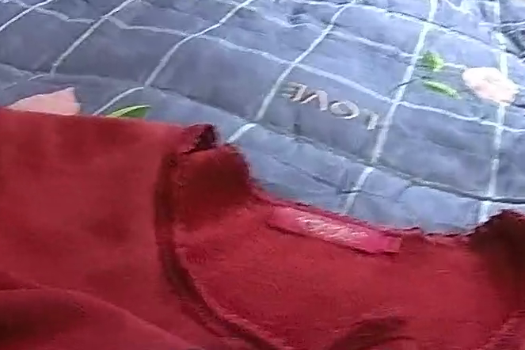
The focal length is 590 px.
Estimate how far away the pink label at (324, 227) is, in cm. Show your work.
Physical size ≈ 5.9 cm
Opposite edges: (271, 213), (398, 248)
Apparent size = √((398 − 271)² + (248 − 213)²) = 132 px
Distance = focal length × physical size ÷ apparent size = 590 × 5.9 ÷ 132 = 26.4 cm
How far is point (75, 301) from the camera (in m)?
0.190
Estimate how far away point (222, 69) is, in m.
0.349
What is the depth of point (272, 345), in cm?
20.5
